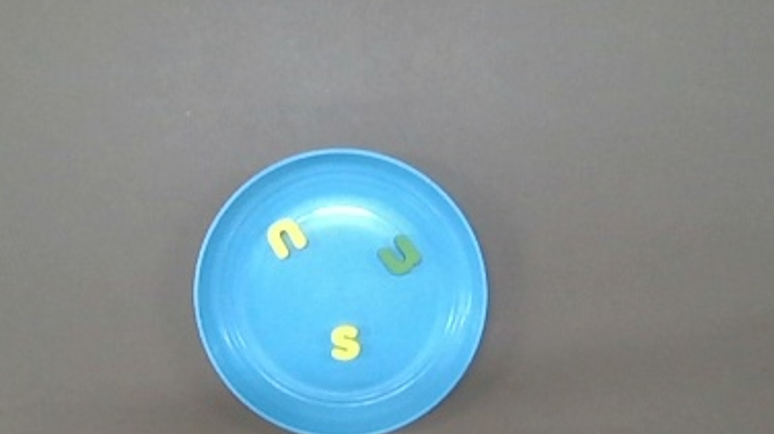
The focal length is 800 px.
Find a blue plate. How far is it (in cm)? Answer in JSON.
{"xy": [272, 336], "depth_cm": 55.8}
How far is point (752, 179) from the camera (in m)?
0.547
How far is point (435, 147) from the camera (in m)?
0.550
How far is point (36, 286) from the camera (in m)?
0.566
